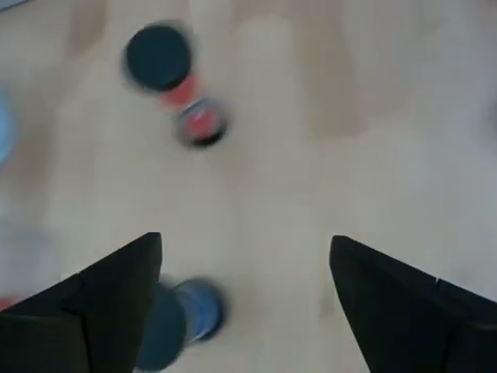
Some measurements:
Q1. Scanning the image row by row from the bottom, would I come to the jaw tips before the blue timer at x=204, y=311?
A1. no

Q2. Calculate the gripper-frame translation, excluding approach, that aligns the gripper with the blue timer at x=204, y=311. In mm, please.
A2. left 16 mm, down 101 mm

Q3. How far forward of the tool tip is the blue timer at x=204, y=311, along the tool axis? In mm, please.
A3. 91 mm

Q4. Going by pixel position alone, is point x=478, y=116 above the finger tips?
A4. yes

